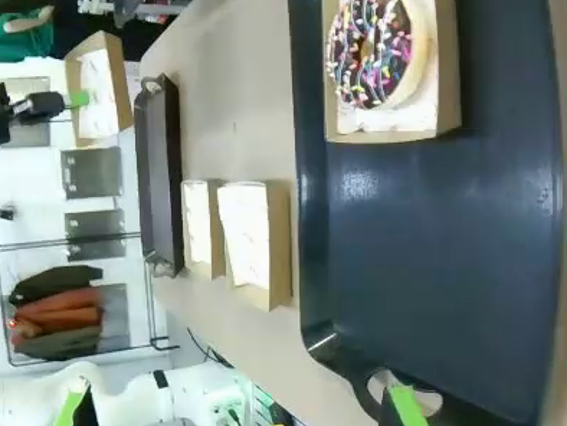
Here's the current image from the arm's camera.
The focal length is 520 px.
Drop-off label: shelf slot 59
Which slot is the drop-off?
Shelf slot 59
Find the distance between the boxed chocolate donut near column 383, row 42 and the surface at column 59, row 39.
Just about 297 centimetres.
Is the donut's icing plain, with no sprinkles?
No, it has colorful sprinkles.
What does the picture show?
A sideways view of a table with a dark tray holding a boxed sprinkled donut, two more open boxes and another dark tray, with robot arms and hanging clothes around it.
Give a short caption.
A sprinkled donut sits in a box on a dark tray in a robot workspace.
